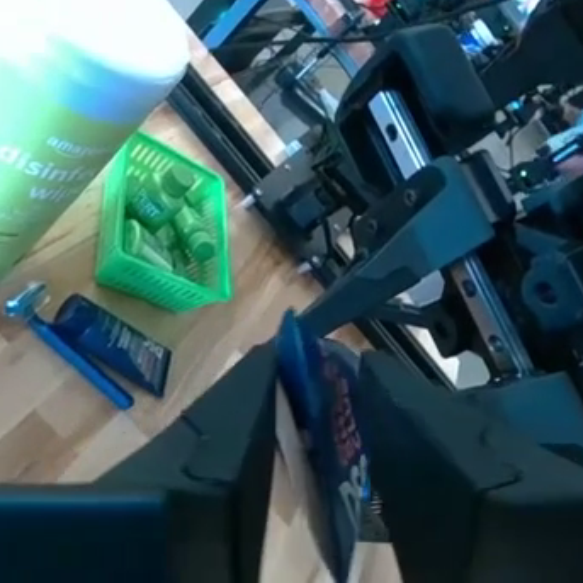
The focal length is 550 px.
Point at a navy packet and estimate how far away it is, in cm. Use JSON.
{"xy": [89, 328], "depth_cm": 40.5}
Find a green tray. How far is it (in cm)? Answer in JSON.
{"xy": [128, 274], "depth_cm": 44.4}
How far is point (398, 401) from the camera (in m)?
0.079
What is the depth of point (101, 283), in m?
0.458
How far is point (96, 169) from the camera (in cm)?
31.0
